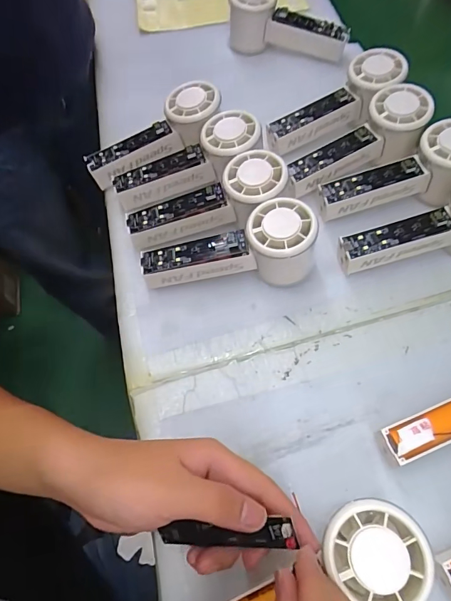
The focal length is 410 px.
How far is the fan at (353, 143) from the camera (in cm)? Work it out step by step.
Endpoints: (296, 198), (427, 92)
Real size: about 16.8 cm
Size in pixels = sqrt((427 - 296)^2 + (198 - 92)^2) = 169 px
Depth = focal length * real size / size in pixels = 410 * 16.8 / 169 = 40.8 cm
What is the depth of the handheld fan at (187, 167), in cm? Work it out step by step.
Endpoints: (122, 208), (259, 122)
Real size: about 15.9 cm
Size in pixels = sqrt((259 - 122)^2 + (208 - 122)^2) = 162 px
Depth = focal length * real size / size in pixels = 410 * 15.9 / 162 = 40.2 cm
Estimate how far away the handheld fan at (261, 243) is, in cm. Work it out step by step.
Endpoints: (141, 255), (313, 251)
Real size: about 15.1 cm
Size in pixels = sqrt((313 - 141)^2 + (255 - 251)^2) = 172 px
Depth = focal length * real size / size in pixels = 410 * 15.1 / 172 = 36.0 cm
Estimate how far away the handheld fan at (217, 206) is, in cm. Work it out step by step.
Endpoints: (134, 247), (286, 165)
Real size: about 16.1 cm
Size in pixels = sqrt((286 - 134)^2 + (247 - 165)^2) = 173 px
Depth = focal length * real size / size in pixels = 410 * 16.1 / 173 = 38.2 cm
